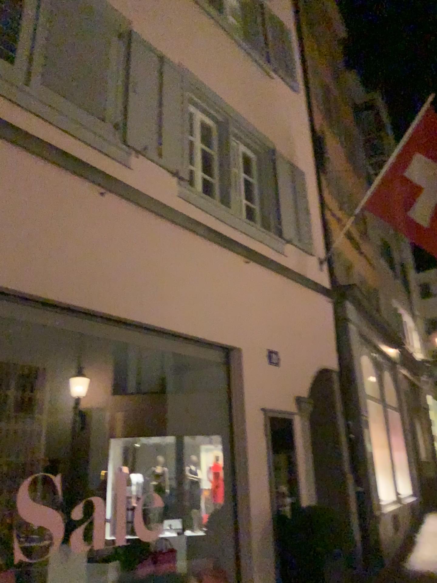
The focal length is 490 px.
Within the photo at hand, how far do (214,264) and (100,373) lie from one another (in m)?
1.48

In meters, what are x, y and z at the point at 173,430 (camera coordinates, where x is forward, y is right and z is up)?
(4.88, -0.45, -1.45)

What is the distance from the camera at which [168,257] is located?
13.5 feet

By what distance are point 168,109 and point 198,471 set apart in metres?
3.42

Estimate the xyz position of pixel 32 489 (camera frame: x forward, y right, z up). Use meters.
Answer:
(3.67, -1.40, -1.54)

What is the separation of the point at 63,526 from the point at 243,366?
82.0 inches

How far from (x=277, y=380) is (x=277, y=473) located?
92 centimetres

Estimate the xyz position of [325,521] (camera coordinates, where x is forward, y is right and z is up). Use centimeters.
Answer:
(407, 90, -197)

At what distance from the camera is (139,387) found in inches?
187

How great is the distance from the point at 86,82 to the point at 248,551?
13.3 ft

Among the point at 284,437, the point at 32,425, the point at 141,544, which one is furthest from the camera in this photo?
the point at 284,437

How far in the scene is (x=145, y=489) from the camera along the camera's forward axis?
4246 millimetres

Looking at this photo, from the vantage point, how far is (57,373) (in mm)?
4371

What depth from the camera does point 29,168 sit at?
323 cm

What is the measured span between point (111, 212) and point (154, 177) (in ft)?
2.21

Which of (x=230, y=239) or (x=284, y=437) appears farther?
(x=230, y=239)

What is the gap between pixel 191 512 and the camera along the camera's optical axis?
4.46 m

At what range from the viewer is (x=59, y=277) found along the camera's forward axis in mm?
3229

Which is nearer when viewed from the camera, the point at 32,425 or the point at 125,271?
the point at 125,271

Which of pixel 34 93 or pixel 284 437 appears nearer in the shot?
pixel 34 93

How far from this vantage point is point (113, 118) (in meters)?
4.02

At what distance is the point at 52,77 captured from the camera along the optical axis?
3.62 meters

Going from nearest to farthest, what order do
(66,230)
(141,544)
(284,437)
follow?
1. (66,230)
2. (141,544)
3. (284,437)
